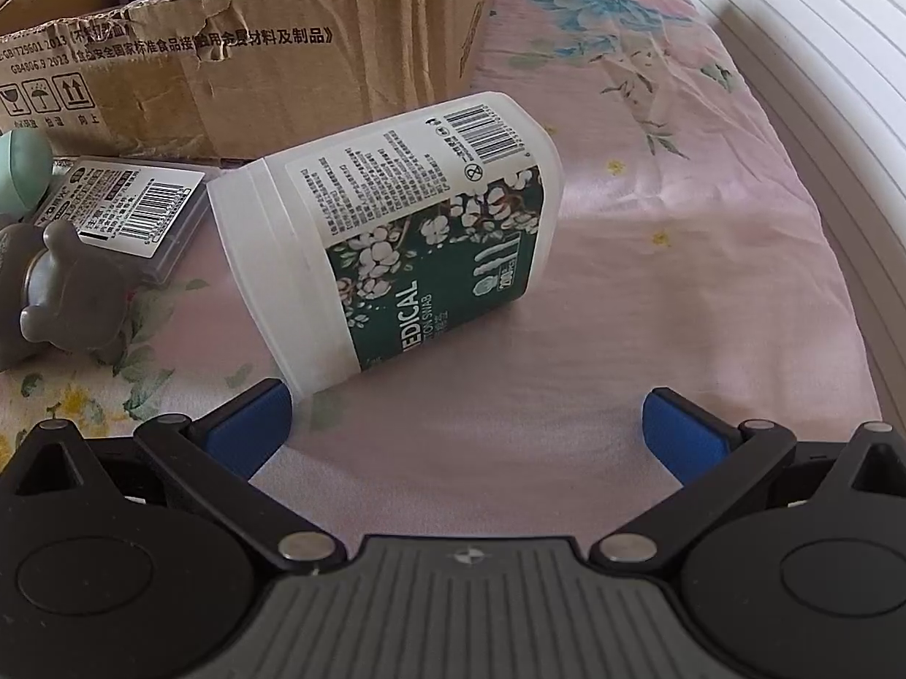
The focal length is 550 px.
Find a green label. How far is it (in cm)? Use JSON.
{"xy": [420, 274], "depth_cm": 13.2}
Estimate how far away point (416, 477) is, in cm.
13.9
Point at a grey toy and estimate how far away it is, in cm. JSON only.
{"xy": [42, 288], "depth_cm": 12.8}
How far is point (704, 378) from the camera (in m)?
0.155
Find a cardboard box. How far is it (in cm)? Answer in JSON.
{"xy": [237, 67], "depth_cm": 17.0}
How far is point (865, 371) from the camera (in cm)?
15.6
